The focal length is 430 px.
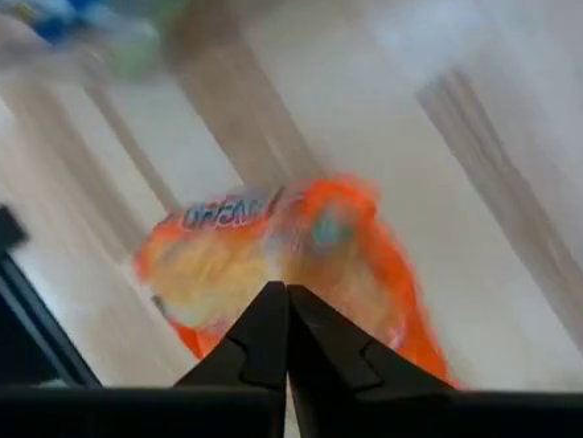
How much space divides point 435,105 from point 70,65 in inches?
7.27

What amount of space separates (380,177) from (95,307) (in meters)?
0.171

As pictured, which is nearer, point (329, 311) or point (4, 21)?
point (329, 311)

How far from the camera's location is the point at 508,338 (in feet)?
0.714

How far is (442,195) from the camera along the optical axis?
21.1 centimetres

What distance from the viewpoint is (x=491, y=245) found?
21.2 centimetres

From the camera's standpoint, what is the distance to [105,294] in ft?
0.766

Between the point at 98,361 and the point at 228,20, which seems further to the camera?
the point at 98,361

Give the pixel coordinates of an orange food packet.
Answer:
[339, 265]

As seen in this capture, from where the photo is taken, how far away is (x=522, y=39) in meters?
0.199

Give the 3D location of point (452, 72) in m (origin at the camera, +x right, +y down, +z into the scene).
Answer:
(0.072, -0.066, 0.203)

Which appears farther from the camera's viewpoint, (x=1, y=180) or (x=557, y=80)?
(x=1, y=180)

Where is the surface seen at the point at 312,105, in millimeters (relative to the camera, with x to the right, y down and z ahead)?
(10, -54, 210)

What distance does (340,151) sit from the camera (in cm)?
21.2

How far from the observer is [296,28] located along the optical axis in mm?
206

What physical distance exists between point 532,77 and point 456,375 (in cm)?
14.4

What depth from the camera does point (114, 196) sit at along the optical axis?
0.739 ft

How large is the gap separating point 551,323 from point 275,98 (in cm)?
17.0
